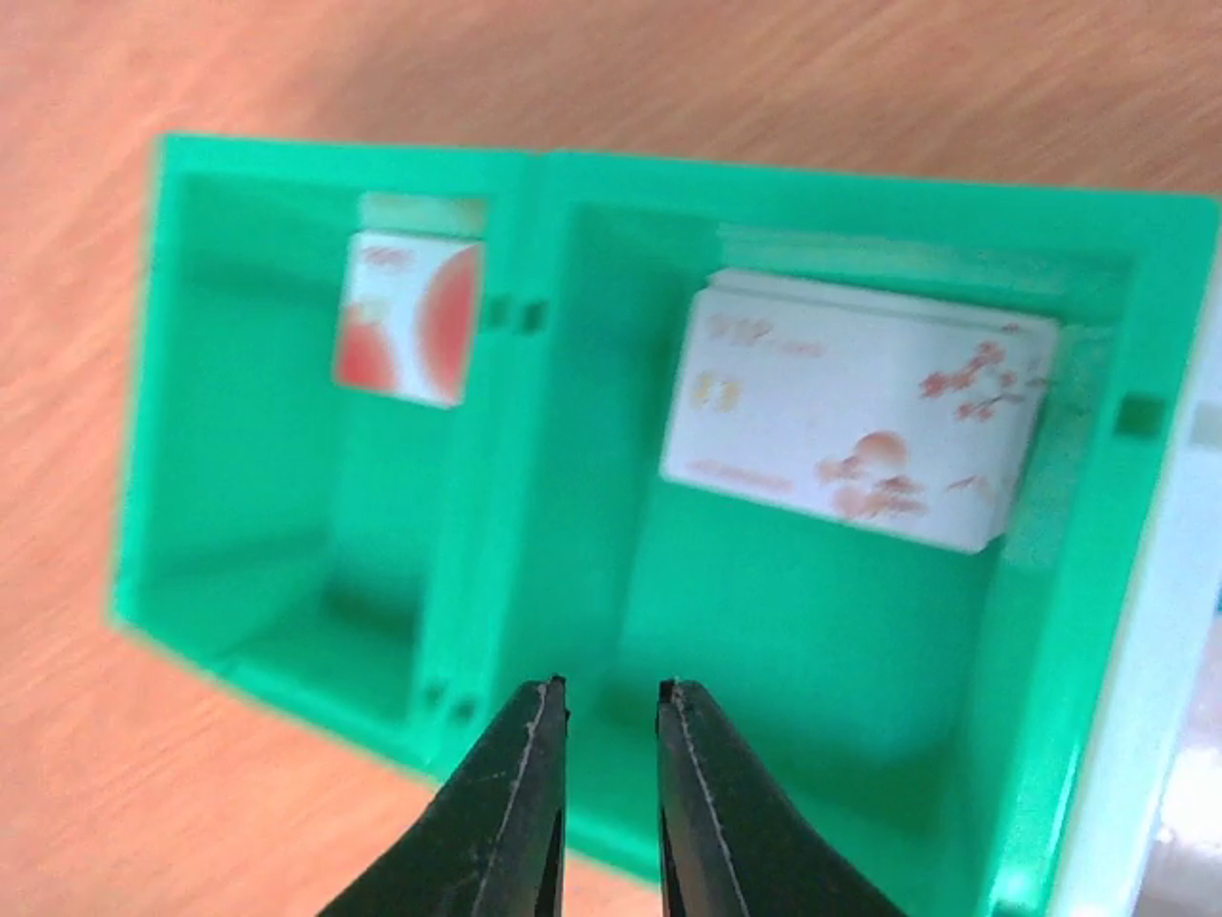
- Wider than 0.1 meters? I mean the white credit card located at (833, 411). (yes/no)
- No
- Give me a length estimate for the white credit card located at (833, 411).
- 0.087 meters
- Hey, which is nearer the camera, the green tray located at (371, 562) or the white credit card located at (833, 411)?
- The white credit card
